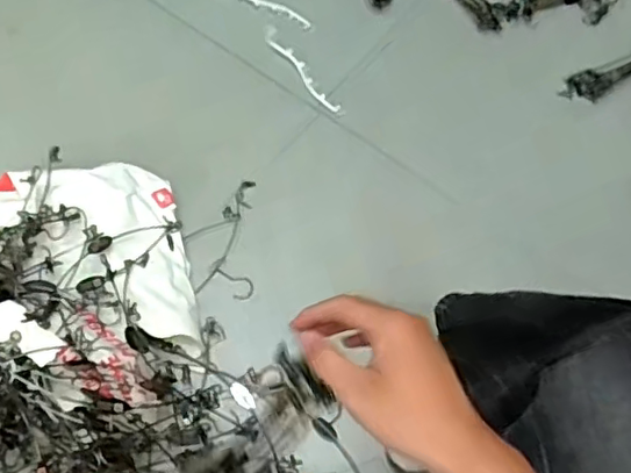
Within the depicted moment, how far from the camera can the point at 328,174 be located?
3.789 feet

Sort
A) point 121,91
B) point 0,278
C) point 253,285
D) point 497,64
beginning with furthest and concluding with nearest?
1. point 497,64
2. point 121,91
3. point 253,285
4. point 0,278

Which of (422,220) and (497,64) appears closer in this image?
(422,220)

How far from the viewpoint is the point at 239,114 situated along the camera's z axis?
1.203 metres

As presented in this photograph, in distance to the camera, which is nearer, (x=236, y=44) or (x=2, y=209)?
(x=2, y=209)

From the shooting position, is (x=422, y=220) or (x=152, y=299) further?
(x=422, y=220)

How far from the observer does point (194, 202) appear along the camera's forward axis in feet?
3.593

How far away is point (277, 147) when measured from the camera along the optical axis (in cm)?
118.1

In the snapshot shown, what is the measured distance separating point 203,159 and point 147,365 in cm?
38.7

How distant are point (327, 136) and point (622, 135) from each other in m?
0.495

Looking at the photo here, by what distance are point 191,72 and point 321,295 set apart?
18.63 inches

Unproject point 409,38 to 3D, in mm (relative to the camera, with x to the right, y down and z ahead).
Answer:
(164, -358, 1322)

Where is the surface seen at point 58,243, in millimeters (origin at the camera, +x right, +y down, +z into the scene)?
(-366, 9, 953)

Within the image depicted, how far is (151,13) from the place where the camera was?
1306mm

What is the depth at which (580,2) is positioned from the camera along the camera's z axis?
4.450 feet

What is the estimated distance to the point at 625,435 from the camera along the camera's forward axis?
457 millimetres

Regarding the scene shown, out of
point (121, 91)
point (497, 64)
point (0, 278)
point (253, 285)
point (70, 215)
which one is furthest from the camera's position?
point (497, 64)

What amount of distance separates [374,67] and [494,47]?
217 mm

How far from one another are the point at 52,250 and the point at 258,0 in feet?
2.111

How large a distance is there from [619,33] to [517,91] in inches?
7.53

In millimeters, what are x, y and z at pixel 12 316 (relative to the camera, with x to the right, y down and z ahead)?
(-356, 93, 776)

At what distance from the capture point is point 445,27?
1.329 meters

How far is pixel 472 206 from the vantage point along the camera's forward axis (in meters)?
1.204
